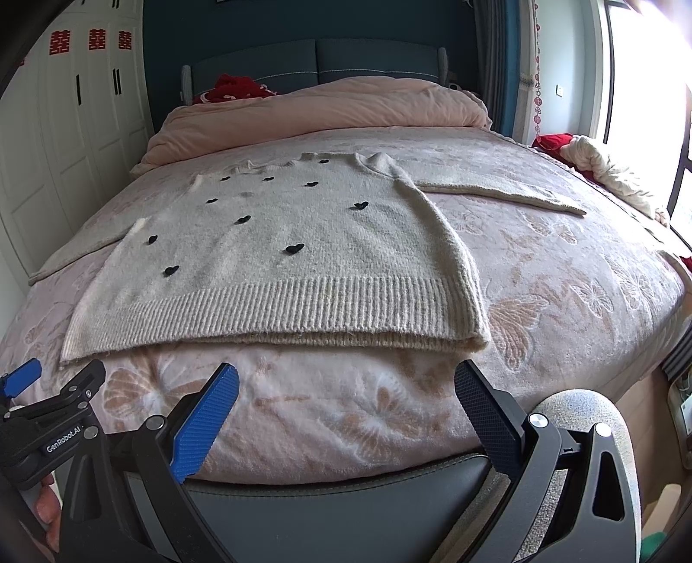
Comparing how far the point at [351, 62] and the point at [384, 143] are from the camera, the farther is the point at [351, 62].
Between the point at [533, 259] and the point at [302, 367], the one closer to the camera is the point at [302, 367].
Looking through the camera, the point at [146, 130] is about 137.5cm away.
Seen from the camera, the point at [296, 393] lies at a depth of 16.4cm.
Looking through the camera, the point at [324, 411] is about 15.7cm away.
The 3D distance between the point at [302, 367] and the point at [146, 130] comes to 235.7cm.
